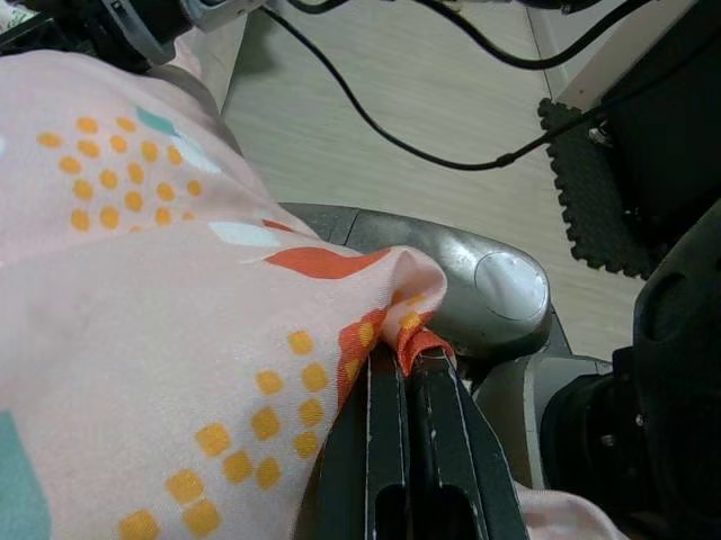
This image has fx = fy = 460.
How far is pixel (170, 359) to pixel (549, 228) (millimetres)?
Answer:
1080 mm
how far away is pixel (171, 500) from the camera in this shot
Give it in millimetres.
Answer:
65 mm
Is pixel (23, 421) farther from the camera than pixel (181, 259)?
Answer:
no
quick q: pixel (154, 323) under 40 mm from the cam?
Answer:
no
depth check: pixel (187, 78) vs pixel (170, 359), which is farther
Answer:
pixel (187, 78)
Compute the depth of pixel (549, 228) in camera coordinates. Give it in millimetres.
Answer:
1050 mm
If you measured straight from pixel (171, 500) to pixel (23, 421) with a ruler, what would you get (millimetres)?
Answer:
27 mm
